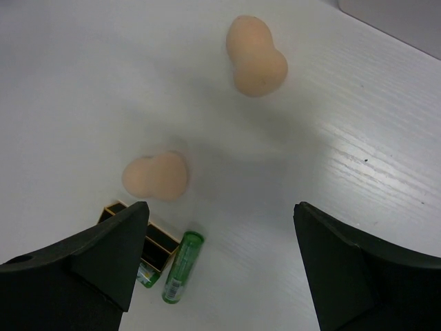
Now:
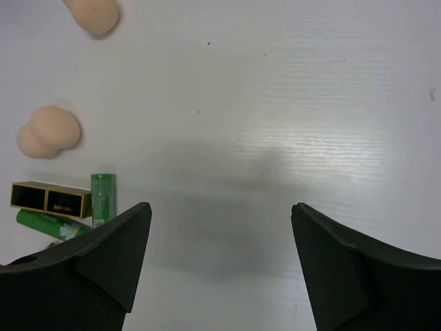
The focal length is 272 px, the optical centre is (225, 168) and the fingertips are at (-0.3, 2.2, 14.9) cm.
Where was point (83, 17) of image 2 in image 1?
[245, 83]
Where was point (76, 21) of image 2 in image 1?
[234, 81]
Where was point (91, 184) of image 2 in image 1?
[181, 244]
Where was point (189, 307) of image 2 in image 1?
out of view
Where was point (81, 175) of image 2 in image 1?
[176, 226]
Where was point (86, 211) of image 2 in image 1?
[166, 266]
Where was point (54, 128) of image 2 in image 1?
[163, 176]
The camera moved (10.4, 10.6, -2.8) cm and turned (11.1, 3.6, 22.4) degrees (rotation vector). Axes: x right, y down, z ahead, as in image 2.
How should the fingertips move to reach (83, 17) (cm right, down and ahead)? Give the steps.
In image 1: (245, 83)
Lens distortion: small
With the camera's turn undone = (245, 83) rotated by (-11.1, -3.6, -22.4) degrees = (205, 139)
Shift in x = 205 - 83 = 122 px
Pixels from centre = 205 - 225 = -20 px
Depth = (focal length * move right - pixels from centre * move ahead) / shift = (272 * 10.4 - (-20) * (-2.8)) / 122 = (2828.8 - 56) / 122 = 2772.8 / 122 = 22.7 cm
Right of the camera ~ -12.0 cm
Down from the camera ~ -12.8 cm
Offset = (right, down, depth) - fingertips = (-12.0, -12.8, 22.7) - (-0.3, 2.2, 14.9) = (-11.7, -15.0, 7.8) cm
Would the fingertips close on that exact spot? no
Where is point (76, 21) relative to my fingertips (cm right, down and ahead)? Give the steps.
In image 1: (234, 81)
Lens distortion: small
With the camera's turn undone = (234, 81) rotated by (-11.1, -3.6, -22.4) degrees = (195, 141)
Shift in y = 141 - 21 = 120 px
Pixels from centre = 141 - 168 = -27 px
Depth = (focal length * move down - pixels from centre * move ahead) / shift = (272 * 10.6 - (-27) * (-2.8)) / 120 = (2883.2 - 75.6) / 120 = 2807.6 / 120 = 23.4 cm
Right of the camera ~ -13.0 cm
Down from the camera ~ -12.9 cm
Offset = (right, down, depth) - fingertips = (-13.0, -12.9, 23.4) - (-0.3, 2.2, 14.9) = (-12.7, -15.1, 8.5) cm
Would the fingertips close on that exact spot? no
